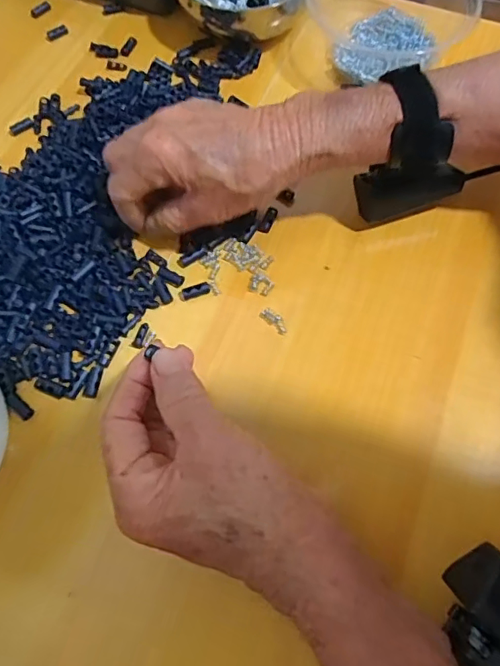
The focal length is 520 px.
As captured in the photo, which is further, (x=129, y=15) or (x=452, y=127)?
(x=129, y=15)

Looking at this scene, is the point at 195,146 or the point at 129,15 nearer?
the point at 195,146

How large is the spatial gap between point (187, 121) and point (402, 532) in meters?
0.258

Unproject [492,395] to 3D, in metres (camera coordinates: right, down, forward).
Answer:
(0.151, 0.035, 0.317)

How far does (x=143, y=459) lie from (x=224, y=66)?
33.8cm

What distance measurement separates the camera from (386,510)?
0.974 ft

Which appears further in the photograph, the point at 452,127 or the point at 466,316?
the point at 466,316

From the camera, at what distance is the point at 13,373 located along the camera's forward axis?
341mm

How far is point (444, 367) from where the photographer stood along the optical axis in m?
0.326

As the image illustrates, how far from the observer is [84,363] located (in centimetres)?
34.1

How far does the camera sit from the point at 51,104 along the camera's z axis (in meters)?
0.420

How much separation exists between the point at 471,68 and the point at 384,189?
0.089 meters

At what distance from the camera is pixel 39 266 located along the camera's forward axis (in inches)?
13.90

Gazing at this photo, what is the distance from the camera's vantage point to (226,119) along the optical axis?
29.4 cm

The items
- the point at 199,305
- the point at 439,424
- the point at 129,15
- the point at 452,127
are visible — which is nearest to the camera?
the point at 452,127

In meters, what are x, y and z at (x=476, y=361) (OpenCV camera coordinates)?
(0.146, 0.015, 0.325)

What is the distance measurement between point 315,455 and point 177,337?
0.114 metres

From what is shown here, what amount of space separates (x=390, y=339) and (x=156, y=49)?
1.073 feet

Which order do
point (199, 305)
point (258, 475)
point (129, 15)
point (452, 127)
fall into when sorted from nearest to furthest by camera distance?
1. point (258, 475)
2. point (452, 127)
3. point (199, 305)
4. point (129, 15)

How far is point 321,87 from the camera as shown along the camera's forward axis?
419mm

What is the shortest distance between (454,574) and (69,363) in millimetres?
246

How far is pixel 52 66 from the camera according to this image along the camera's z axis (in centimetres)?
44.0

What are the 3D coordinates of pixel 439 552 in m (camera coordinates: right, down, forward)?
(0.101, 0.112, 0.284)
